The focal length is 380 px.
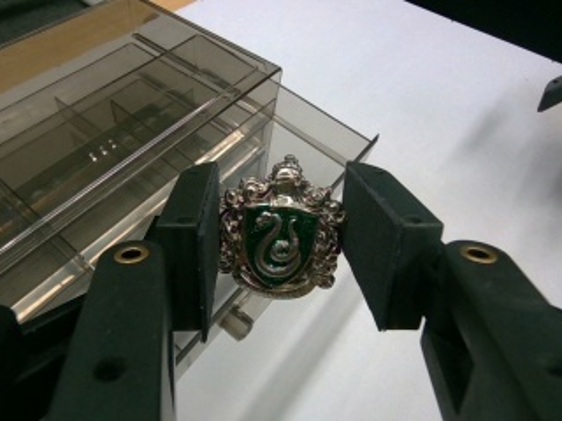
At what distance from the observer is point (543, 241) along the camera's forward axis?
12.48 inches

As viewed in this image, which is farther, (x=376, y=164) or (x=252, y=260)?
(x=376, y=164)

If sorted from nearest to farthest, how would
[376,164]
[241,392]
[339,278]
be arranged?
[241,392] → [339,278] → [376,164]

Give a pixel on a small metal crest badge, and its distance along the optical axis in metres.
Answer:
(281, 230), 0.104 metres

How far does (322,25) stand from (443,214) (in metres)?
0.288

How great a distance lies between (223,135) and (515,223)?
10.02 inches

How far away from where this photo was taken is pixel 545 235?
32.1 centimetres

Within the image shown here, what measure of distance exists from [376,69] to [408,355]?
309 mm

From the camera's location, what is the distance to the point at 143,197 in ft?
0.596

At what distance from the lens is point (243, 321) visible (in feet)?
0.510

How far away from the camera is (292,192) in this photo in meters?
0.112

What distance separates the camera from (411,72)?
1.420 ft

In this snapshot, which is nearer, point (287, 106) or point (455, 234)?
point (287, 106)

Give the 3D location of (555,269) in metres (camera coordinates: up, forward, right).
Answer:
(-0.045, 0.302, 0.208)

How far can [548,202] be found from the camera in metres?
0.343

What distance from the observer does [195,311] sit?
83mm

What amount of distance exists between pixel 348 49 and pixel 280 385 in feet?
1.222

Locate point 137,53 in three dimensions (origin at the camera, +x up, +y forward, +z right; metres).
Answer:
(0.114, 0.270, -0.104)
